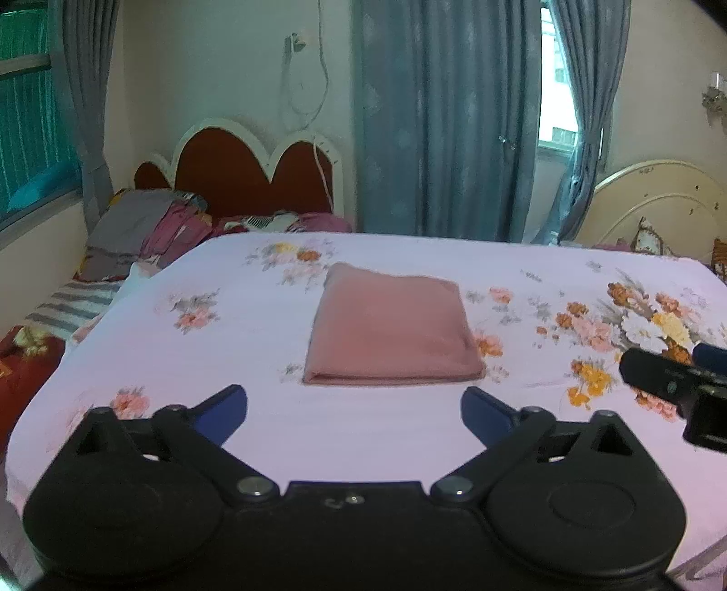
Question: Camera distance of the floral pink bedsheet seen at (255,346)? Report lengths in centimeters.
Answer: 47 centimeters.

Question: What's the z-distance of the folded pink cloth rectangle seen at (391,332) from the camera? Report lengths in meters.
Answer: 0.48 meters.

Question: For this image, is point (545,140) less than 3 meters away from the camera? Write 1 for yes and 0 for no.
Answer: 1

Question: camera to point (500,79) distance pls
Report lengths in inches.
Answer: 46 inches.

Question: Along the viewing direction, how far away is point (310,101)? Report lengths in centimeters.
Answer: 145 centimeters.

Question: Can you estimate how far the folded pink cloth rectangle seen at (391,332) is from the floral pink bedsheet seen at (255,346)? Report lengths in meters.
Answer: 0.20 meters.

